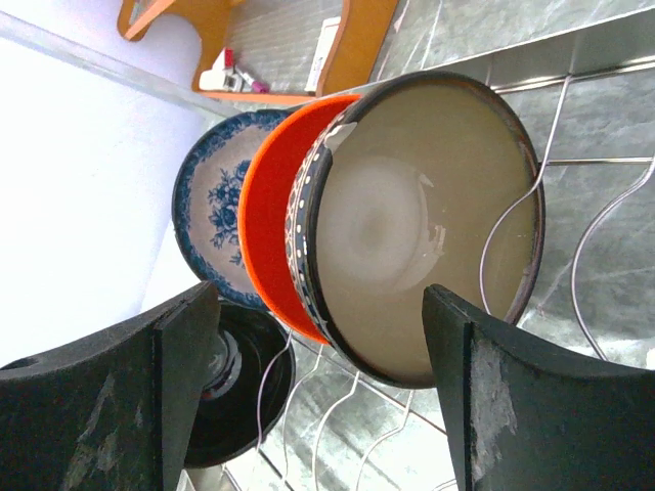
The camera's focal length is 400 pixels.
Prompt: Is the blue-and-white bowl seen at x=212, y=173 on the gripper's right or left side?
Response: left

Prompt: The blue-and-white bowl seen at x=212, y=173: how far in front of the fingers, along the direction the hand points, in millimetres? Digits only.
Response: 112

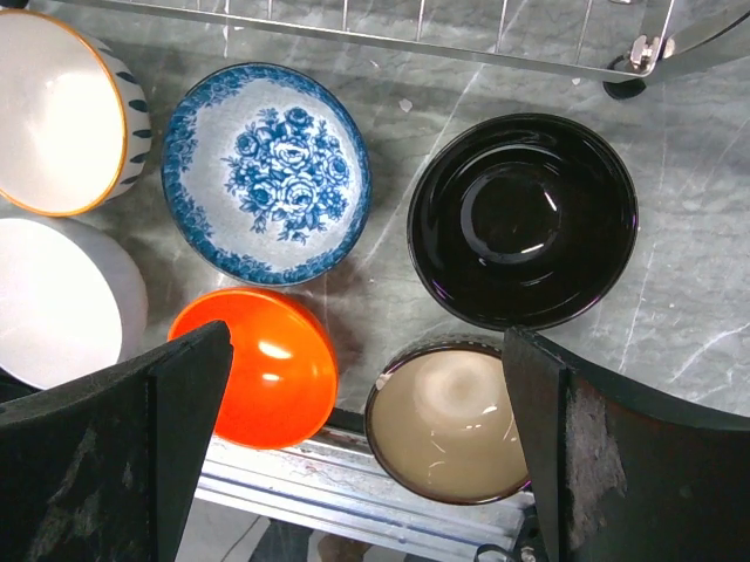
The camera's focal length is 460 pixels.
Prompt: Is the blue-and-white bowl seen at x=266, y=169 on the gripper's right or left side?
Response: left

Prompt: The white bowl seen at x=74, y=111: how far in front of the fingers, along the direction the hand points, in millimetres? Digits only.
Response: 192

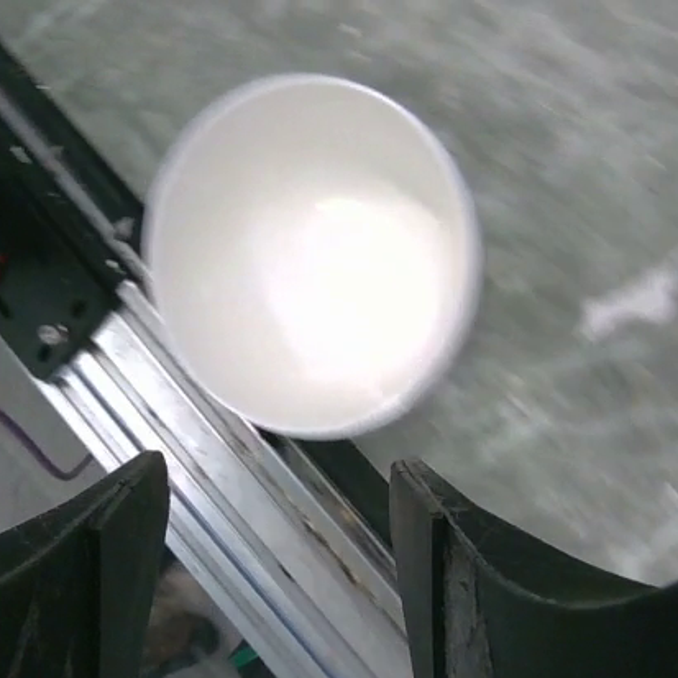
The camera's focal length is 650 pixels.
Prompt: The white bowl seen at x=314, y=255: how far in front of the fingers, along the direction the hand points, in millimetres? Digits only.
Response: 116

